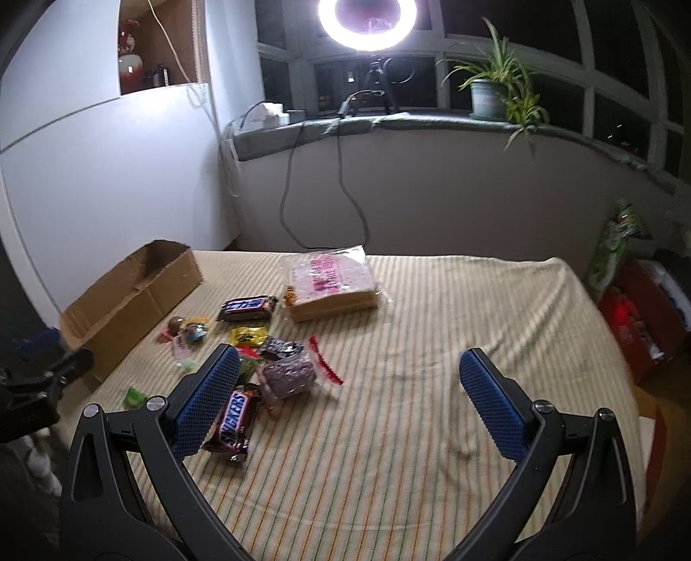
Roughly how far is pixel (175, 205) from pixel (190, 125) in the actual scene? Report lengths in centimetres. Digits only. 22.6
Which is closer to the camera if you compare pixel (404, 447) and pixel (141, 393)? pixel (404, 447)
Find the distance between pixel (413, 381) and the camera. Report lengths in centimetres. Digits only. 22.6
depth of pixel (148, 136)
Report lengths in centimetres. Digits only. 42.5
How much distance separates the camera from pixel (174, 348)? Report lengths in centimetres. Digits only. 27.7
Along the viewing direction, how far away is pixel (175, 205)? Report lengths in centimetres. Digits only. 55.6
